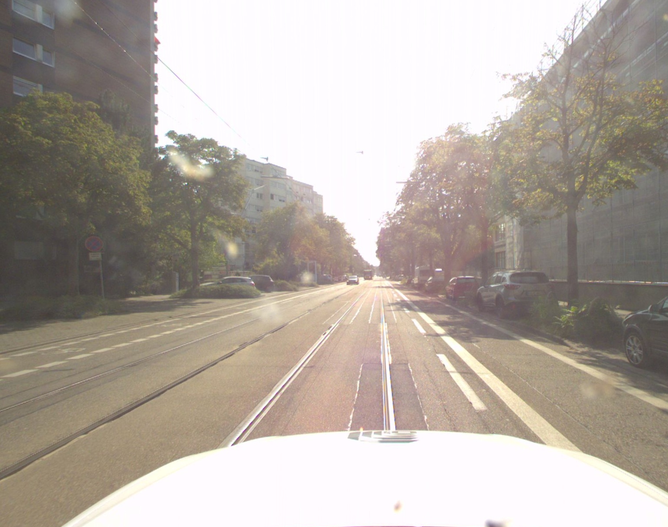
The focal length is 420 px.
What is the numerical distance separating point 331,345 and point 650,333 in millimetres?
5786

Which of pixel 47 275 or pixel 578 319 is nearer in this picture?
pixel 578 319

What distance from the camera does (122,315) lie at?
17.3 m

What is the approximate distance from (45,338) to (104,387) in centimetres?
724

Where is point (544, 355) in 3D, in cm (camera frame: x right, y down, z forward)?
(398, 171, 754)

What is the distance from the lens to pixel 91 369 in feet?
24.6

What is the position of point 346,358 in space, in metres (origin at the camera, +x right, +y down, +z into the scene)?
(0.26, 1.69, 7.59)

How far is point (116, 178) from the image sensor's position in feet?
55.7

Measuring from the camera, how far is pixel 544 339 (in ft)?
31.3

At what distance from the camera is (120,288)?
1150 inches

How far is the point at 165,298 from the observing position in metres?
27.9

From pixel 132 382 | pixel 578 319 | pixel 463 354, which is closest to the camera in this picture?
pixel 132 382

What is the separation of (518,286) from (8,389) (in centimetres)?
1257

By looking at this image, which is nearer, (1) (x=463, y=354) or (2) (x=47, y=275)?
(1) (x=463, y=354)

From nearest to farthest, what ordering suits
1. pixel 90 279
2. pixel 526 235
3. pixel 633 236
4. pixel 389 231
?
1. pixel 633 236
2. pixel 90 279
3. pixel 526 235
4. pixel 389 231

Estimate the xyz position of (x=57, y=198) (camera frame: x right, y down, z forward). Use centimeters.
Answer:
(-1000, -233, 1669)

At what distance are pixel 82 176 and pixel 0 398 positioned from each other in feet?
37.8

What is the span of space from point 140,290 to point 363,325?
24.5 metres

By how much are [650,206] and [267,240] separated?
40.8 metres

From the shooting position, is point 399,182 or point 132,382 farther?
point 399,182

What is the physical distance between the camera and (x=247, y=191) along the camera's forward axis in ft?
102

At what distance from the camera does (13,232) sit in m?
30.8

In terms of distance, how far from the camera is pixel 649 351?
6.14 metres
